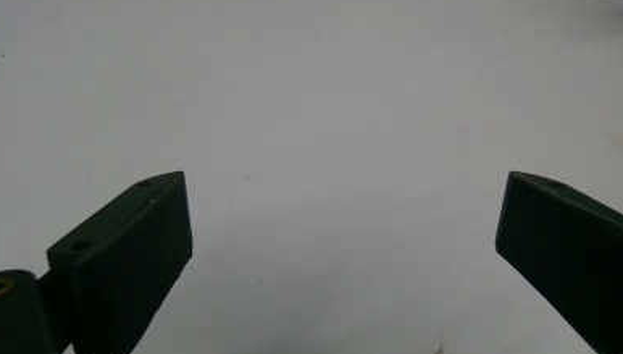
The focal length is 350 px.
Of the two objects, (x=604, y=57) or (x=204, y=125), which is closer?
(x=204, y=125)

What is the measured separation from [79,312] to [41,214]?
12.2 cm

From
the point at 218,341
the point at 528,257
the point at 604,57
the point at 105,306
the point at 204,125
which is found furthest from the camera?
the point at 604,57

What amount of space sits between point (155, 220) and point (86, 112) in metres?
0.15

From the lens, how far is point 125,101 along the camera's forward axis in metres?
0.20

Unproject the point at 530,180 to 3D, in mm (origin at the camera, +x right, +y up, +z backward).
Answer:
(55, -1, -87)

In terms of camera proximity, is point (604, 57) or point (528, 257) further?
point (604, 57)

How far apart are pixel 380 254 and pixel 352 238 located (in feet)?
0.05

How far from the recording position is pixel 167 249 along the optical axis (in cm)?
8.4

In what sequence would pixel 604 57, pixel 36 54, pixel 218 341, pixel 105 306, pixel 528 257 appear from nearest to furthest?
pixel 105 306 → pixel 528 257 → pixel 218 341 → pixel 36 54 → pixel 604 57

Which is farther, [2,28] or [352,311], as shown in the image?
[2,28]

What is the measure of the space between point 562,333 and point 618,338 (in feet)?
0.32

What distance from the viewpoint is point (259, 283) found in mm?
146

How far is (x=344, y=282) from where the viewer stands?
150mm

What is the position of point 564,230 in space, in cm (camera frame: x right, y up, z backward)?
(5.8, -1.2, -7.8)

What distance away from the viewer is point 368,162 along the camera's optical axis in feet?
0.63

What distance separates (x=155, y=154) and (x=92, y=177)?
0.03m

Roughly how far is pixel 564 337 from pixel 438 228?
6.8 cm

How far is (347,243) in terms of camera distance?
162 millimetres

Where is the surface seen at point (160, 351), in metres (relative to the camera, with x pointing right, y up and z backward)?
(-0.055, -0.064, -0.127)

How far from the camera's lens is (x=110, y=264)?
0.06 meters

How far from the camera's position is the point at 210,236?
15.7cm

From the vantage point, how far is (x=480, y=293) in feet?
0.50
